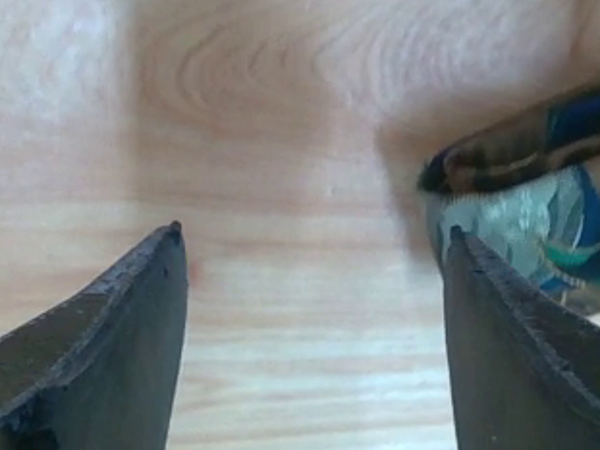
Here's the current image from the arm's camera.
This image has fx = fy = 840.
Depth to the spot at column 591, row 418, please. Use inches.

Close to 3 inches.

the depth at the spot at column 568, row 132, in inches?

Around 7 inches.

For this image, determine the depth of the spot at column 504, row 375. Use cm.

The spot at column 504, row 375 sits about 10 centimeters away.

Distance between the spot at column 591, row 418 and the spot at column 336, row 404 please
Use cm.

It comes to 16 centimeters.

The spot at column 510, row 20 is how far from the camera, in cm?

That's 19 centimeters.

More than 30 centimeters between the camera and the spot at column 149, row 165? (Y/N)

N.

